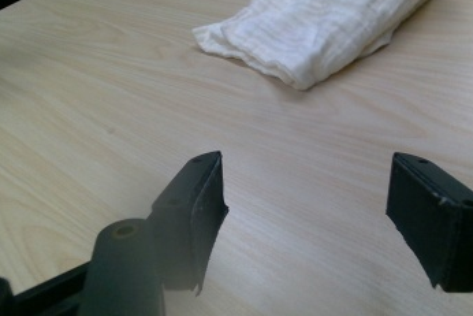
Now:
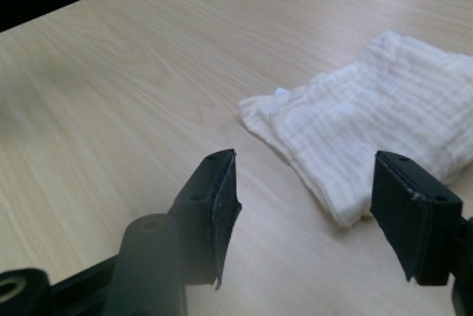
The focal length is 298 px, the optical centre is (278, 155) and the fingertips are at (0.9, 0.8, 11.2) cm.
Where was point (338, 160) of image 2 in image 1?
[287, 46]
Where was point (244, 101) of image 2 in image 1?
[196, 29]
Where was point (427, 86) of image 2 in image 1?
out of view
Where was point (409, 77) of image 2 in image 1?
out of view
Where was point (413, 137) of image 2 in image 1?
[342, 5]
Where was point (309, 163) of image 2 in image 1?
[263, 55]
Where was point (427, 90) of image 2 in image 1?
out of view
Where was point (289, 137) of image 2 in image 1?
[241, 42]
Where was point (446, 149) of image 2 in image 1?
[370, 7]
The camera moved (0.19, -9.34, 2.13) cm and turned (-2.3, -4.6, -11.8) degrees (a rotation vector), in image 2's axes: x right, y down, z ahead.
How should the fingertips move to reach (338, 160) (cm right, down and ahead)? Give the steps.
Match in image 1: (287, 46)
Lens distortion: small
With the camera's turn undone = (287, 46) rotated by (2.3, 4.6, 11.8) degrees = (335, 38)
Disparity in y = 38 − 160 = -122 px
Pixels from centre = 38 − 155 = -117 px
Depth = (focal length × move down − pixels from centre × move ahead) ÷ disparity = (298 × (-9.34) − (-117) × 2.13) ÷ (-122) = (-2783.32 − (-249.21)) ÷ (-122) = -2534.11 ÷ (-122) = 20.8 cm
Right of the camera = (x − centre x) × depth ÷ focal length = (338 − 278) × 20.8 ÷ 298 = 4.2 cm
Down from the camera = (y − centre y) × depth ÷ focal length = (160 − 155) × 20.8 ÷ 298 = 0.3 cm
From the fingertips = (right, down, depth) − fingertips = (4.2, 0.3, 20.8) − (0.9, 0.8, 11.2) = (3.3, -0.5, 9.6) cm
Would the fingertips close on that exact spot? no
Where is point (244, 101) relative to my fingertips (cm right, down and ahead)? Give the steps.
Match in image 1: (196, 29)
Lens distortion: small
With the camera's turn undone = (196, 29) rotated by (2.3, 4.6, 11.8) degrees = (248, 5)
Disparity in y = 5 − 101 = -96 px
Pixels from centre = 5 − 155 = -150 px
Depth = (focal length × move down − pixels from centre × move ahead) ÷ disparity = (298 × (-9.34) − (-150) × 2.13) ÷ (-96) = (-2783.32 − (-319.5)) ÷ (-96) = -2463.82 ÷ (-96) = 25.7 cm
Right of the camera = (x − centre x) × depth ÷ focal length = (244 − 278) × 25.7 ÷ 298 = -2.9 cm
Down from the camera = (y − centre y) × depth ÷ focal length = (101 − 155) × 25.7 ÷ 298 = -4.7 cm
From the fingertips = (right, down, depth) − fingertips = (-2.9, -4.7, 25.7) − (0.9, 0.8, 11.2) = (-3.8, -5.5, 14.5) cm
Would the fingertips close on that exact spot? no
